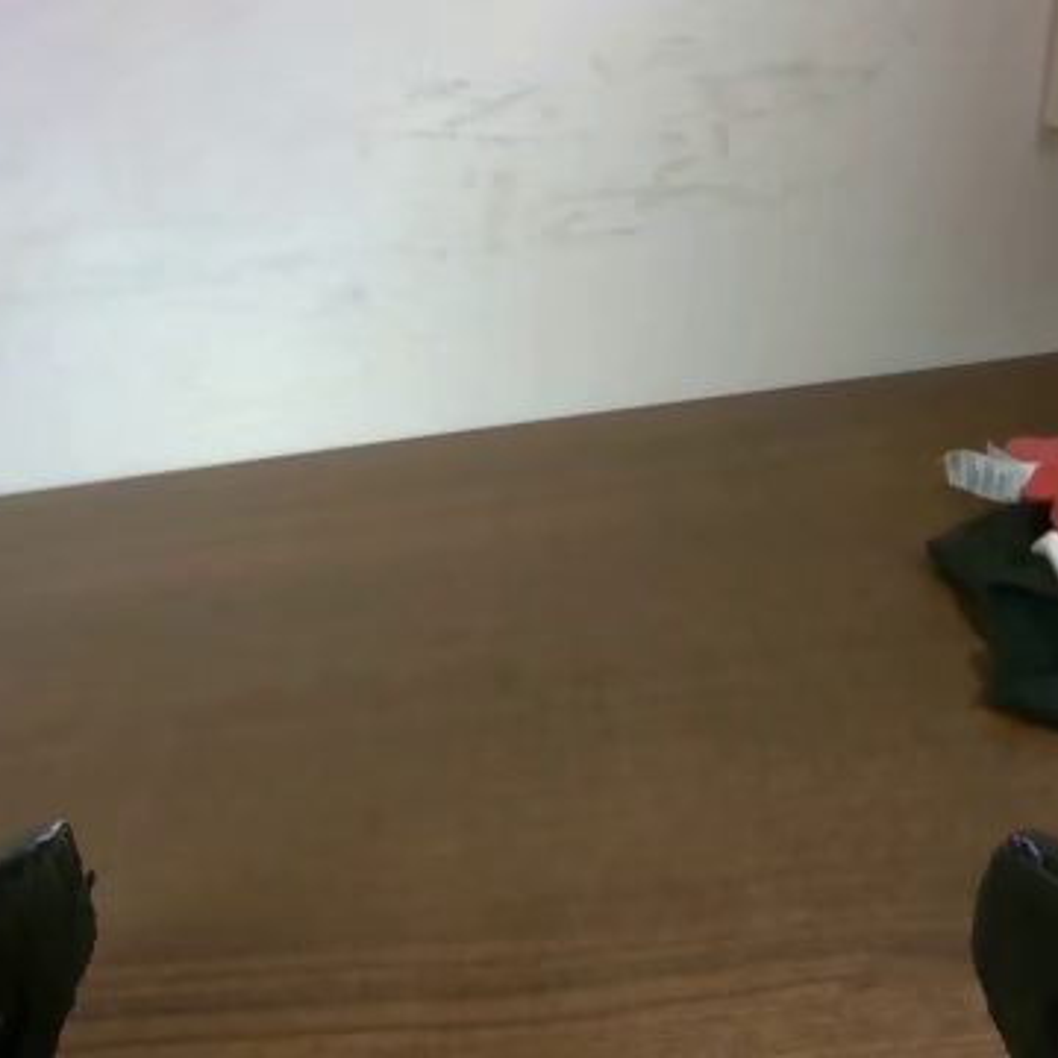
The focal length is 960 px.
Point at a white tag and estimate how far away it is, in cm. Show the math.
Position in the image: (983, 471)
Opposite edges: (948, 456), (1024, 488)
Size in the image = √((1024 - 948)² + (488 - 456)²) = 82 px
Physical size ≈ 4.2 cm
Depth = focal length × physical size / size in the image = 960 × 4.2 / 82 = 49.2 cm
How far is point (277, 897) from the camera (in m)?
0.311
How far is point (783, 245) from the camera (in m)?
0.580
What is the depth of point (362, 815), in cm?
33.9
